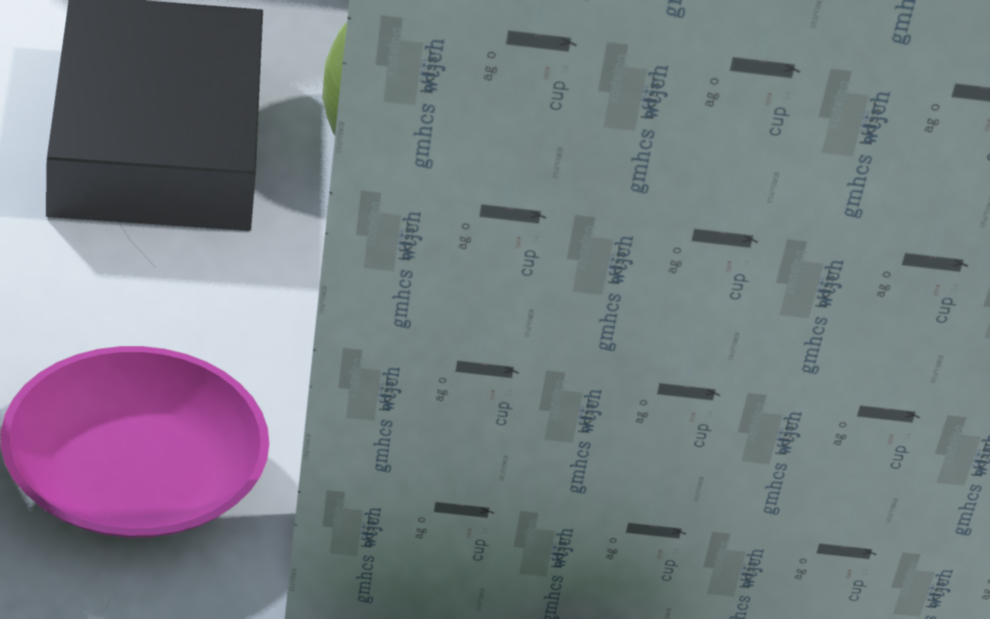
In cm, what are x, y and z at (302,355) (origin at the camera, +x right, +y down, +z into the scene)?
(-6.8, 1.6, 94.1)

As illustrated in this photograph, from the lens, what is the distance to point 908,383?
0.765 meters

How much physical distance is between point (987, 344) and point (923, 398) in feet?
0.087

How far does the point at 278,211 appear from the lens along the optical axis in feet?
3.271

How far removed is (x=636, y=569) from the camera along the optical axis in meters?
0.820

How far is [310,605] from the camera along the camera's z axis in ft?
2.743

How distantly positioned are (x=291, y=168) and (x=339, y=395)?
25.5cm

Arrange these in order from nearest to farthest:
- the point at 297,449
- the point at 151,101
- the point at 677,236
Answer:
the point at 677,236 < the point at 297,449 < the point at 151,101

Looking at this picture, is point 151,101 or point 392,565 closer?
point 392,565

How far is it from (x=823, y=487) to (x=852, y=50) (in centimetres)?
15.9

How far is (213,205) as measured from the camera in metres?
0.977

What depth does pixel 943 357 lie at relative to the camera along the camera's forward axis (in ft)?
2.487

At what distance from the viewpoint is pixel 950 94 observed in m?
0.696

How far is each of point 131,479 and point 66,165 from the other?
138mm

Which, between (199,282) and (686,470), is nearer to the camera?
(686,470)

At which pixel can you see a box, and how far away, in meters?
(156, 114), 0.985 meters

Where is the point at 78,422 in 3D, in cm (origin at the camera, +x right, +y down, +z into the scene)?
(-13.9, 3.8, 89.8)

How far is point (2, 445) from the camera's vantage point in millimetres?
868
